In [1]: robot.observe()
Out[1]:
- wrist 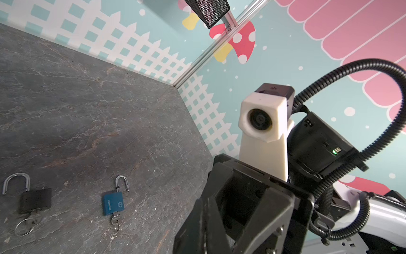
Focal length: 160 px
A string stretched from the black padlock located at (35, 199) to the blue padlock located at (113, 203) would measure one hundred sixteen millimetres.
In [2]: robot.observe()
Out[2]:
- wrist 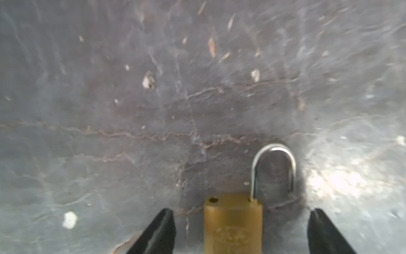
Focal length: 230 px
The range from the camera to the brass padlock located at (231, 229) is one hundred three millimetres.
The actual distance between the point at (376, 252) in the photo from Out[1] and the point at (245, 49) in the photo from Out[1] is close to seven hundred forty-four millimetres.
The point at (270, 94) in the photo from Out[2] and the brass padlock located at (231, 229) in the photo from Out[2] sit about fifty-six millimetres from each other.
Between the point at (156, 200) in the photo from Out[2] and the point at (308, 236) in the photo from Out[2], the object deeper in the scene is the point at (156, 200) in the photo from Out[2].
